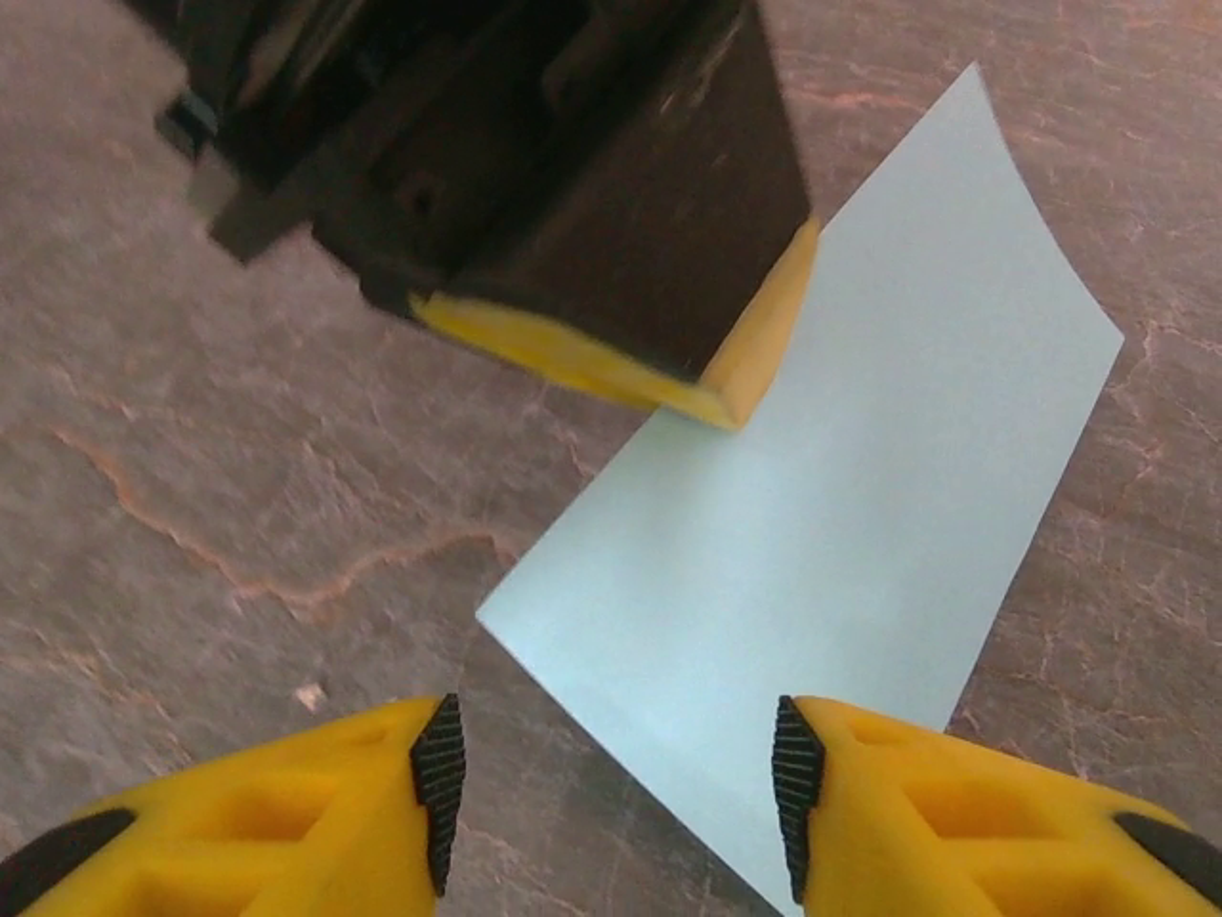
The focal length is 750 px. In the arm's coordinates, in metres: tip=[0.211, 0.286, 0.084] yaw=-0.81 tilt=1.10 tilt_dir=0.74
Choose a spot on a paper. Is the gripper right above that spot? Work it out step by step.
Paper: pixel (829, 553)
Spot straight below the gripper: (606, 839)
Offset right in the picture ≈ 0.045 m
Offset up in the picture ≈ 0.048 m
Picture right, in the arm's axes = (cos(yaw), sin(yaw)) = (cos(-0.81), sin(-0.81)) = (0.689, -0.724)
Picture up, in the arm's axes = (-sin(yaw), cos(yaw)) = (0.724, 0.689)
Move = offset right × picture right + offset up × picture up = 0.045 × (0.689, -0.724) + 0.048 × (0.724, 0.689) = (0.066, 0.000) m
New position = tip + move = (0.211, 0.286) + (0.066, 0.000) = (0.277, 0.286) m
Length of the move = √(0.066² + 0.000²) = 0.066 m
Lined up (within 0.02 m)? 0.066 ≥ 0.02, so no
